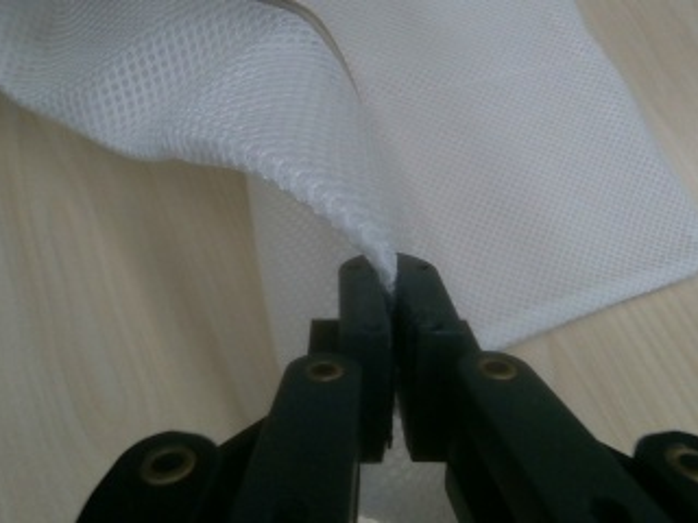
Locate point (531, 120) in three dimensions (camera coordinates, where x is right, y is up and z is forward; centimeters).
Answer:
(10.6, 8.2, 27.6)

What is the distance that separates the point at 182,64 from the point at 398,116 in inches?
5.04

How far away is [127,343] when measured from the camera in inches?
7.77

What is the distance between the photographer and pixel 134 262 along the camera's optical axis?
207 mm

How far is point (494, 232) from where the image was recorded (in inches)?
9.86

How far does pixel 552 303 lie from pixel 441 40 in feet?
0.538

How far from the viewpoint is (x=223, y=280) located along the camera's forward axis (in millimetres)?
213

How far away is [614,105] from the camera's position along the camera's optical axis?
294 mm

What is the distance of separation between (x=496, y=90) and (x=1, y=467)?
0.982 feet

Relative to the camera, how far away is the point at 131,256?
0.208 meters

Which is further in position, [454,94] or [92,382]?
[454,94]

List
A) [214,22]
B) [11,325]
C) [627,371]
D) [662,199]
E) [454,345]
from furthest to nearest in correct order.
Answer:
1. [662,199]
2. [627,371]
3. [11,325]
4. [214,22]
5. [454,345]

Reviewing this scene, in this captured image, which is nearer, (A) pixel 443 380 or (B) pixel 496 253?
(A) pixel 443 380

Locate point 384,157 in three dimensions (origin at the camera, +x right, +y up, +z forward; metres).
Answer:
(0.019, 0.054, 0.249)

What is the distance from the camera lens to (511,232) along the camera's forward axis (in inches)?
9.95

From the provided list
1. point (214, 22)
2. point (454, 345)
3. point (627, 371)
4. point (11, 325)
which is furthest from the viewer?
point (627, 371)

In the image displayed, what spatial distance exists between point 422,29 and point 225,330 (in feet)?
0.676

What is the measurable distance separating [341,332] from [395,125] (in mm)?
199

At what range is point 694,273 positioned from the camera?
27.1 cm

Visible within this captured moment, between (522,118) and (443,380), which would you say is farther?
(522,118)

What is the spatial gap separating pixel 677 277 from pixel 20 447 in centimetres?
32.9

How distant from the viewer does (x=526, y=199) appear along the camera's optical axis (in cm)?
26.1

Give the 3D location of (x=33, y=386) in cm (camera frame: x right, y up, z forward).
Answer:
(-12.6, -5.0, 18.6)
